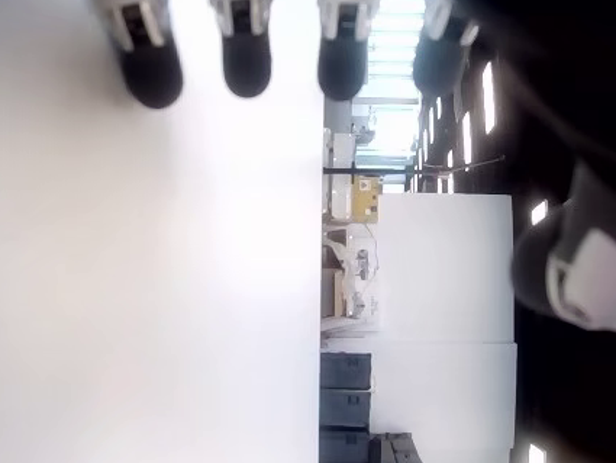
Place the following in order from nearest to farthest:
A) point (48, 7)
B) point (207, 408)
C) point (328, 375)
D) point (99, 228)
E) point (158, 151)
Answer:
point (48, 7)
point (99, 228)
point (158, 151)
point (207, 408)
point (328, 375)

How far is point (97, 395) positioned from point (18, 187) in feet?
0.15

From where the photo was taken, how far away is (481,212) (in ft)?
14.21

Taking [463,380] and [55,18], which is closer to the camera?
[55,18]

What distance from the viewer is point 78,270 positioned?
0.10 m

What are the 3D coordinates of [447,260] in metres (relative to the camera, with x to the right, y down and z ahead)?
(1.015, 0.206, 4.363)

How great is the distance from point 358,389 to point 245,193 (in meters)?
3.88

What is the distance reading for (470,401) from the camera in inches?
167.51

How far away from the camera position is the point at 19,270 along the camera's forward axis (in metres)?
0.09

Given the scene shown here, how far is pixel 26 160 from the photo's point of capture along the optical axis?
0.09 meters

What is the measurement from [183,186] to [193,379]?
58mm

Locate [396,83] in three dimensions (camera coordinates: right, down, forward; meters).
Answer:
(0.688, -1.182, 4.677)

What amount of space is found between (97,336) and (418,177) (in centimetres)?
483.4

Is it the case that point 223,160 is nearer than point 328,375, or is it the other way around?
point 223,160

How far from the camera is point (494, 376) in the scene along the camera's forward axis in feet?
13.90

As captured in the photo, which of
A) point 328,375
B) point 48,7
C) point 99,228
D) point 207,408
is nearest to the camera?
point 48,7

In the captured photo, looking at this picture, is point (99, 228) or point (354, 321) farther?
point (354, 321)

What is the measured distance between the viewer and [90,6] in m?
0.10

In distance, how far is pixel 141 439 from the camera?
0.13 metres

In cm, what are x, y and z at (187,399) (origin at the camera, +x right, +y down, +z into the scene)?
(-3.6, 4.9, 17.0)

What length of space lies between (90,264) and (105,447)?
3.7cm

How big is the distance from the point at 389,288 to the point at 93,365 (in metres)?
4.37

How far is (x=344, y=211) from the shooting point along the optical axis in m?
4.37
